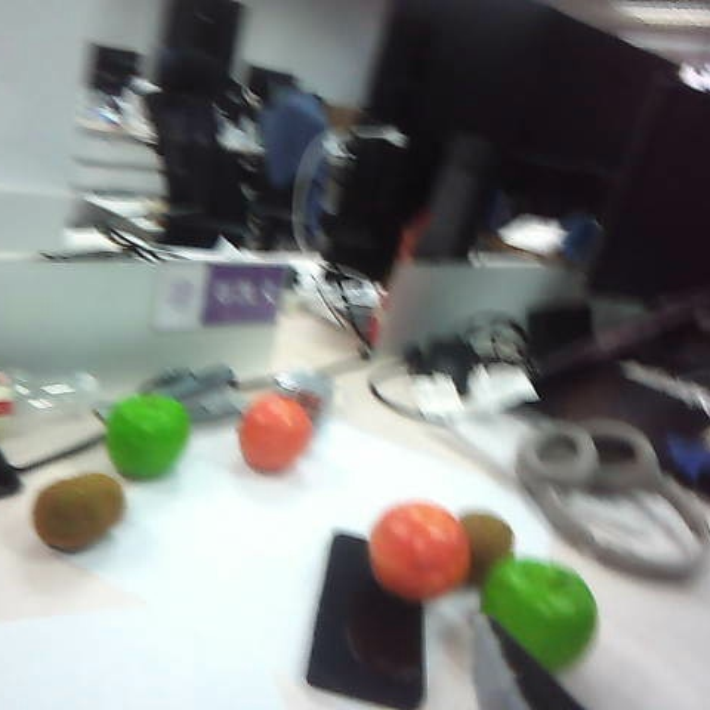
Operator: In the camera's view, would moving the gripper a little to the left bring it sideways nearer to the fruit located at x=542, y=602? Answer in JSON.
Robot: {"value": "no"}
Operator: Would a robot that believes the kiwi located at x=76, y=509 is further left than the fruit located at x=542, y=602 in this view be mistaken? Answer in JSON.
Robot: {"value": "no"}
